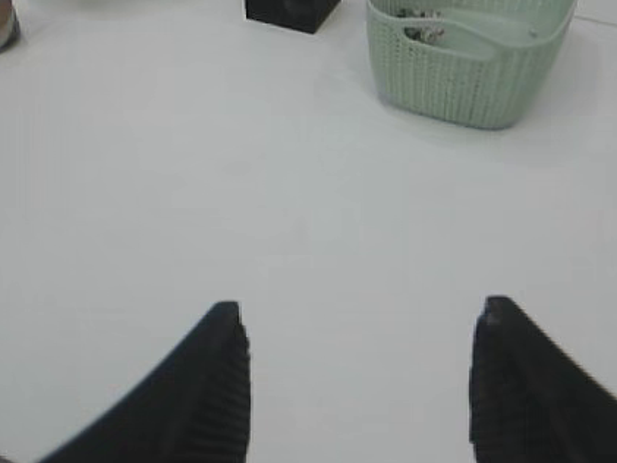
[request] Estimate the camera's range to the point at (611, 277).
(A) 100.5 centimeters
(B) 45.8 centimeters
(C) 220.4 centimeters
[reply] (B) 45.8 centimeters
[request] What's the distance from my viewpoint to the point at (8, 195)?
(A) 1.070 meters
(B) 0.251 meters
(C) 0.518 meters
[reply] (C) 0.518 meters
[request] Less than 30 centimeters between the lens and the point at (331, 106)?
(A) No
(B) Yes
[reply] (A) No
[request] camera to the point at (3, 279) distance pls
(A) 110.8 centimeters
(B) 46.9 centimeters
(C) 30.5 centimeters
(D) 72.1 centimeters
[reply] (B) 46.9 centimeters
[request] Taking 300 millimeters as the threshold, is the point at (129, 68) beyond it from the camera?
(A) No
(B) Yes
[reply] (B) Yes
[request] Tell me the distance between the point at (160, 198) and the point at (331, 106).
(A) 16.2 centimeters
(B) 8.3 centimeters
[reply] (A) 16.2 centimeters
